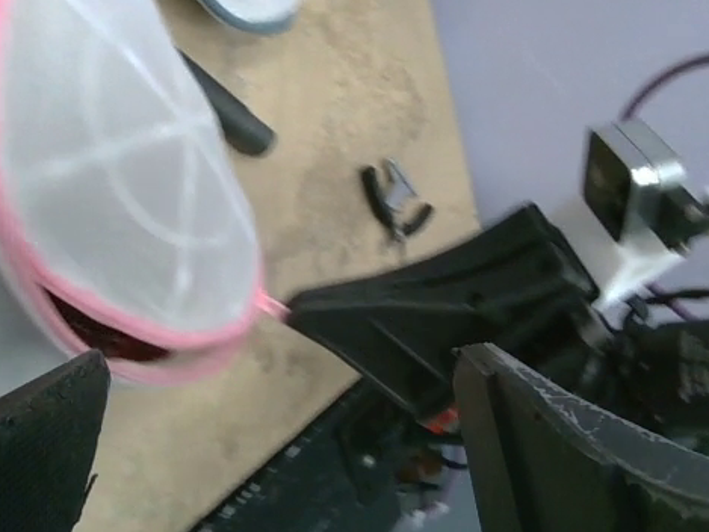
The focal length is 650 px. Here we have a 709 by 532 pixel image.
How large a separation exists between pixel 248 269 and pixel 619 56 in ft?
1.80

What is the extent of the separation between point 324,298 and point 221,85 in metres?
0.18

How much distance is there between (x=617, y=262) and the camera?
283mm

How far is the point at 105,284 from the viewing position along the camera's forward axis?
192mm

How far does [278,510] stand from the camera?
43.2 cm

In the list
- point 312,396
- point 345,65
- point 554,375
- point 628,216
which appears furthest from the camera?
point 345,65

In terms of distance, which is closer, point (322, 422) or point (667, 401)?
point (667, 401)

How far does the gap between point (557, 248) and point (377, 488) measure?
310mm

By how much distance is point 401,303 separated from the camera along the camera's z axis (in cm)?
28.3

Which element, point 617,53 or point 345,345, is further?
point 617,53

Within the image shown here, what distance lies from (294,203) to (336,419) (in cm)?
16.6

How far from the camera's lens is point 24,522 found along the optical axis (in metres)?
0.10

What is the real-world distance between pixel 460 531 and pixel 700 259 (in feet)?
1.21

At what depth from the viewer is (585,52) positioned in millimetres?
676

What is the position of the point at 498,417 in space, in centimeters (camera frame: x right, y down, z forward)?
(2.8, 3.0, 12.9)

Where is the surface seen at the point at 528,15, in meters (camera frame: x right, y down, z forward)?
(0.185, -0.267, 0.693)

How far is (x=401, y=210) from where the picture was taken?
60.3cm

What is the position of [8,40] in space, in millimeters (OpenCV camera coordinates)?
(-94, -61, 169)

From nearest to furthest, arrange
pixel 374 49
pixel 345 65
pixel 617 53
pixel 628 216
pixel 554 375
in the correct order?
pixel 628 216, pixel 554 375, pixel 345 65, pixel 374 49, pixel 617 53

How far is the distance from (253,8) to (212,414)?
0.829 ft

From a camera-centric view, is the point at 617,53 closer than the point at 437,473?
No

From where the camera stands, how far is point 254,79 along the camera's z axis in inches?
17.88

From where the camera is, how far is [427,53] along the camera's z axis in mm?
688
